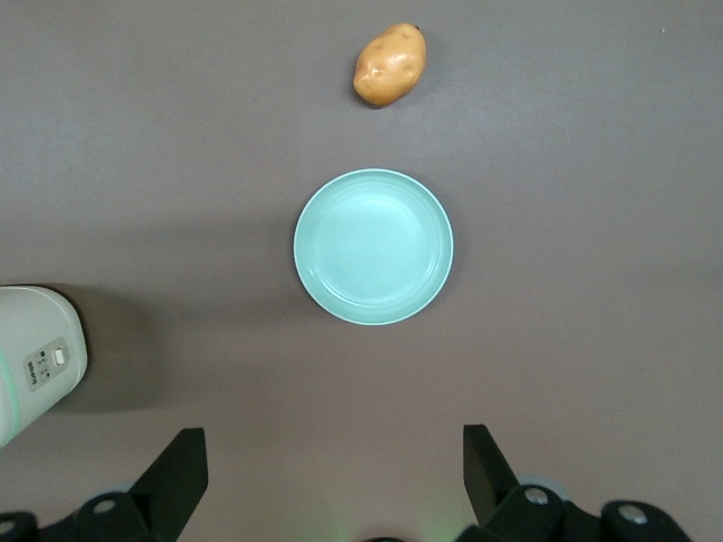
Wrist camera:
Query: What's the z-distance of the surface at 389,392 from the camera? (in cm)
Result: 61.9
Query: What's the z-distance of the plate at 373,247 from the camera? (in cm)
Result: 55.9
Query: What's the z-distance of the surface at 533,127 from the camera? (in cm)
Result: 53.2
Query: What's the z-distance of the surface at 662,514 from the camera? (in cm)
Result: 8.7
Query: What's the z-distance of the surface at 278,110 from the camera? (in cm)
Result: 52.8
